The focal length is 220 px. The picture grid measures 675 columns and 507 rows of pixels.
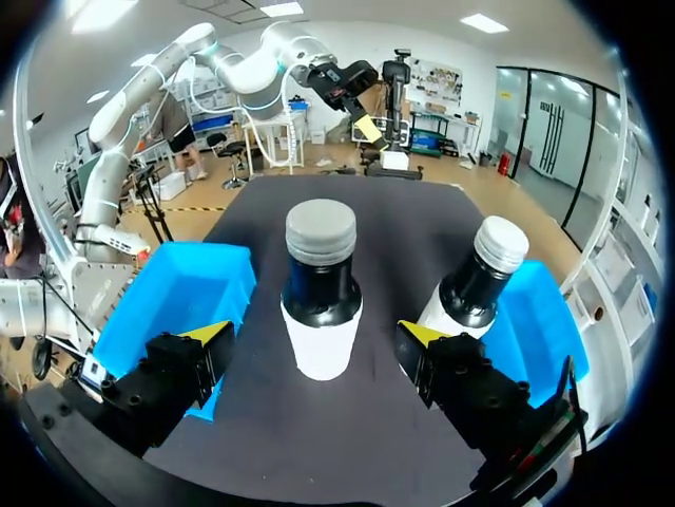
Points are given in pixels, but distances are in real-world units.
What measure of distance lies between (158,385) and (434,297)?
194 mm

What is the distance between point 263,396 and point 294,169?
2770 mm

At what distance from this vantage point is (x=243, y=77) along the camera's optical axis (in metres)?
0.329

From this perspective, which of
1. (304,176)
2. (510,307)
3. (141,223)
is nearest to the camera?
(510,307)

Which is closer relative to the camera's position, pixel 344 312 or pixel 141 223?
pixel 344 312

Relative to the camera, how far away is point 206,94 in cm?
307.3

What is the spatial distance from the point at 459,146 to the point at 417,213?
14.217 feet

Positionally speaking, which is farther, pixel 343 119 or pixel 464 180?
pixel 343 119

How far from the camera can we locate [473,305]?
13.5cm

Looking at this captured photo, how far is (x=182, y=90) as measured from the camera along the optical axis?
2833 millimetres

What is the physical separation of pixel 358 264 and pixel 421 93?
4.343 metres

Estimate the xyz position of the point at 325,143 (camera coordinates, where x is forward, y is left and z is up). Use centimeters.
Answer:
(362.3, -0.1, 182.5)

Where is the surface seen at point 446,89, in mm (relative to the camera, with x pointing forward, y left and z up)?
(2956, -2292, 2984)

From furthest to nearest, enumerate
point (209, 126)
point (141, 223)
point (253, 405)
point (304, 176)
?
point (209, 126) → point (141, 223) → point (304, 176) → point (253, 405)

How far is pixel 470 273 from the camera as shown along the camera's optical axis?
0.437 feet

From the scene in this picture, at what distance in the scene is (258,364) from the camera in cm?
23.3

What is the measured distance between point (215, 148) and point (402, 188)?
8.310 ft

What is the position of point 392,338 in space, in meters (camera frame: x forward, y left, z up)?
(0.262, -0.087, -0.118)

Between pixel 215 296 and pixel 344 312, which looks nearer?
pixel 344 312

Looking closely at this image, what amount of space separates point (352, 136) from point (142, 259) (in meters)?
3.536

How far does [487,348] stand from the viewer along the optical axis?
22.1cm

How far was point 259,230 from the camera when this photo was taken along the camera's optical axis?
436 mm

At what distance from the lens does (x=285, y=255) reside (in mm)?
382
